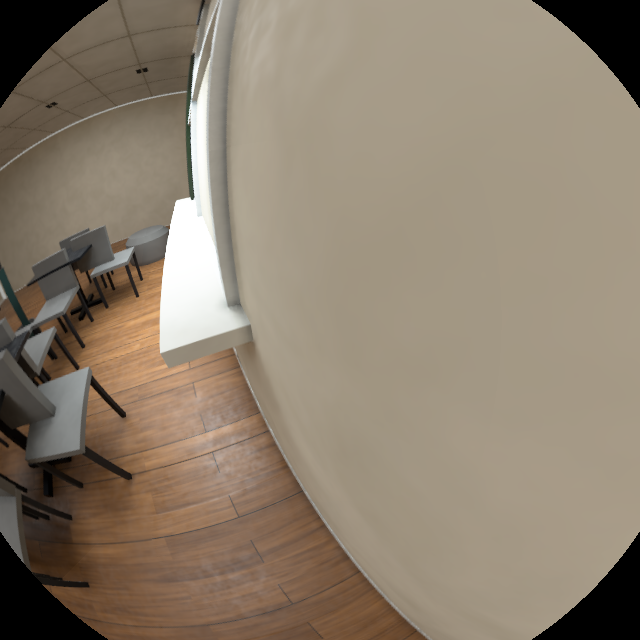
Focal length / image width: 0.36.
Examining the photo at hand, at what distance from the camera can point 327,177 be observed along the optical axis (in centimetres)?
14.0

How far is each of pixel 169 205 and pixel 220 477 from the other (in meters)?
5.49

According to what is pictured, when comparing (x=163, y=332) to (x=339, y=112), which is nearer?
(x=339, y=112)

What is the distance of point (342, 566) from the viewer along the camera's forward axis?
60.9 centimetres

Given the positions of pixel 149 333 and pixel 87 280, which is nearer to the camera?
pixel 149 333

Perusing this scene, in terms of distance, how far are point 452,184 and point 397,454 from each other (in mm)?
189

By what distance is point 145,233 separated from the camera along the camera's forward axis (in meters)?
2.57

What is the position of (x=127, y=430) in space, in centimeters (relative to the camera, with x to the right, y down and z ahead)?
(-121.2, 69.6, 97.8)

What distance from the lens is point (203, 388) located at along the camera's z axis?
52.30 inches

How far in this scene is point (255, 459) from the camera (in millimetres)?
1026

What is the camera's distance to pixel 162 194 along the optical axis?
12.473 ft

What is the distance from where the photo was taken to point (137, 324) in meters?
1.72

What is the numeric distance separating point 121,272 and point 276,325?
368.3 centimetres

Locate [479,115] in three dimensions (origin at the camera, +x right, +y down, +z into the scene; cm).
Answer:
(6.0, -7.6, 4.7)

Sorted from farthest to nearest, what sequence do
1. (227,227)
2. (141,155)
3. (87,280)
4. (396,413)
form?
(141,155), (87,280), (227,227), (396,413)

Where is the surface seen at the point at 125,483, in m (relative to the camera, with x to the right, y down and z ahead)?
(-1.088, 0.914, 0.725)

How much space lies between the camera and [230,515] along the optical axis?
76.7 centimetres

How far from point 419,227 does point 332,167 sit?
0.260 feet

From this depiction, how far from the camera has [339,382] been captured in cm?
21.8

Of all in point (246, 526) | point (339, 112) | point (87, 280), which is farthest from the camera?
point (87, 280)

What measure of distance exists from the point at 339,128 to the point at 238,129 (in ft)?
0.98

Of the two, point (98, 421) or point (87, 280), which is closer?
point (98, 421)

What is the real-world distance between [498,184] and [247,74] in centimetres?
38.4
